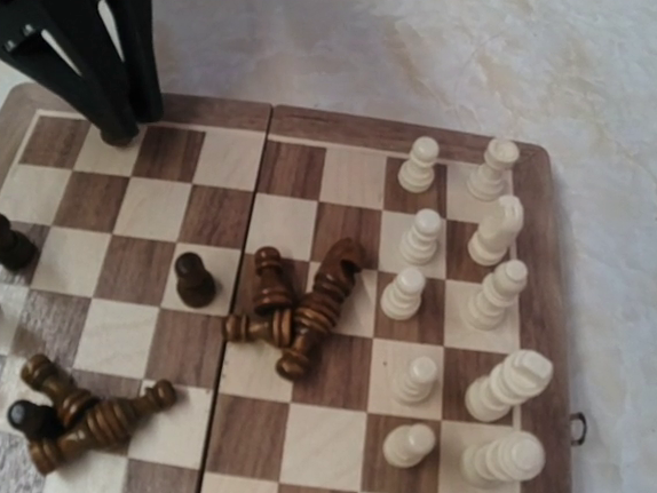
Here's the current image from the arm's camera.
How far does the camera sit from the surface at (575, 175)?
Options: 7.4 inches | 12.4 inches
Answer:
12.4 inches
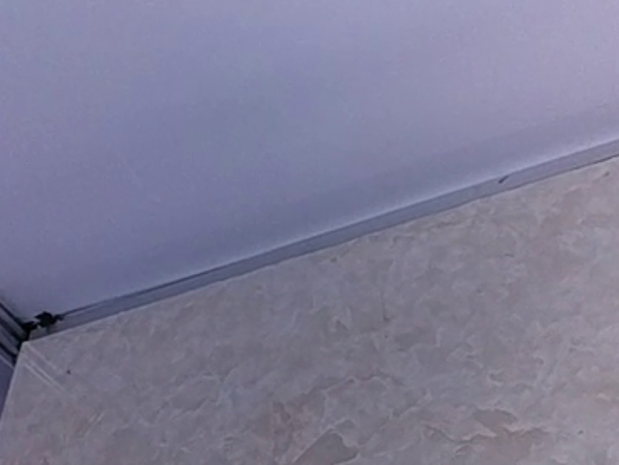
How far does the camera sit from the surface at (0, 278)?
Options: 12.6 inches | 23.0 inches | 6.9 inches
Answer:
23.0 inches
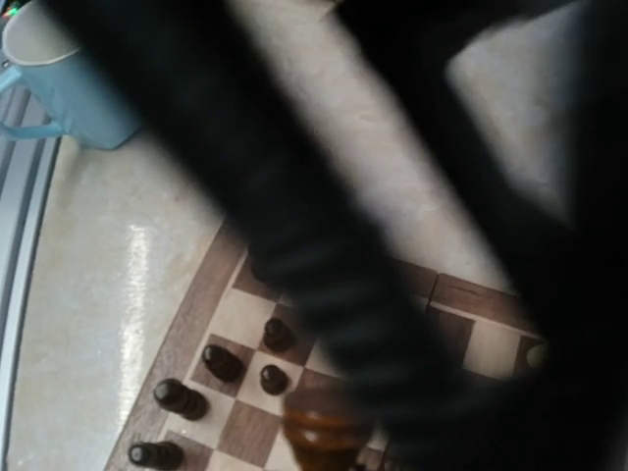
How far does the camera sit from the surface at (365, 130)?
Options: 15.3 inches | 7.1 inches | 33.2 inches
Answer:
15.3 inches
